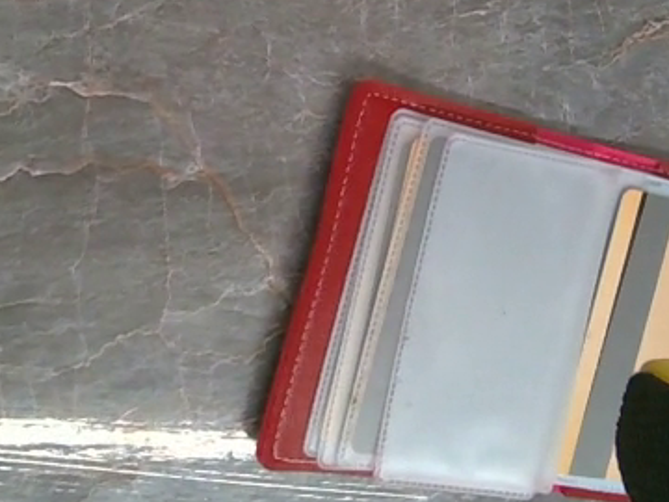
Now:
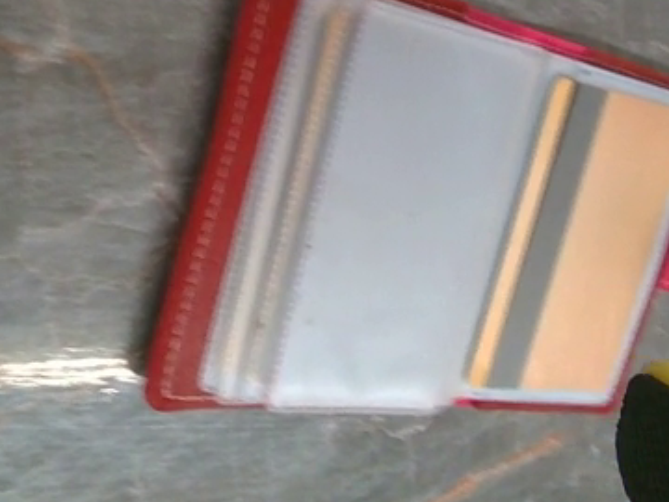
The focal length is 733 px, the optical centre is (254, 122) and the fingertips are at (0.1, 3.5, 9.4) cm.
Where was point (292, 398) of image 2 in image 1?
[396, 472]
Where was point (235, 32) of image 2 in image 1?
[334, 155]
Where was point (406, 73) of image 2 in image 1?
[481, 188]
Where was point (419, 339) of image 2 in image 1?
[508, 425]
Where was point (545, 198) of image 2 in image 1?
[621, 299]
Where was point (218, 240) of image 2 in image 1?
[318, 326]
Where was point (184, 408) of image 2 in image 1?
[291, 469]
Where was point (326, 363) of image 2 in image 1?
[425, 442]
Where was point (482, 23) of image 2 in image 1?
[552, 141]
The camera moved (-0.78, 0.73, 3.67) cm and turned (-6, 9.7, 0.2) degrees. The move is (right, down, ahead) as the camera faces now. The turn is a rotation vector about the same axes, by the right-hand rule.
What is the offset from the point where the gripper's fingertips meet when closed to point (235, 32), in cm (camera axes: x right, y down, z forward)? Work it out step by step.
Match in image 1: (334, 155)
Lens distortion: small
With the camera's turn undone = (334, 155) rotated by (6, -9.7, -0.2) degrees = (209, 78)
Parallax in y = 78 - 32 = 46 px
Pixels from centre = 78 - 122 = -44 px
Depth = (focal length * move down - pixels from centre * move ahead) / parallax = (733 * 0.73 - (-44) * 3.67) / 46 = (535.09 - (-161.48)) / 46 = 696.57 / 46 = 15.1 cm
Right of the camera = (x - centre x) * depth / focal length = (235 - 254) * 15.1 / 733 = -0.4 cm
Down from the camera = (y - centre y) * depth / focal length = (32 - 122) * 15.1 / 733 = -1.9 cm
From the fingertips = (right, down, depth) - fingertips = (-0.4, -1.9, 15.1) - (0.1, 3.5, 9.4) = (-0.5, -5.4, 5.7) cm
Between the fingers? no
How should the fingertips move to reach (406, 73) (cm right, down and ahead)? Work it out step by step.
Match in image 1: (481, 188)
Lens distortion: small
With the camera's turn undone = (481, 188) rotated by (6, -9.7, -0.2) degrees = (350, 109)
Parallax in x = 350 - 406 = -56 px
Pixels from centre = 350 - 254 = 96 px
Depth = (focal length * move right - pixels from centre * move ahead) / parallax = (733 * (-0.78) - 96 * 3.67) / (-56) = (-571.74 - 352.32) / (-56) = -924.06 / (-56) = 16.5 cm
Right of the camera = (x - centre x) * depth / focal length = (406 - 254) * 16.5 / 733 = 3.4 cm
Down from the camera = (y - centre y) * depth / focal length = (73 - 122) * 16.5 / 733 = -1.1 cm
From the fingertips = (right, down, depth) - fingertips = (3.4, -1.1, 16.5) - (0.1, 3.5, 9.4) = (3.3, -4.6, 7.1) cm
Between the fingers? no
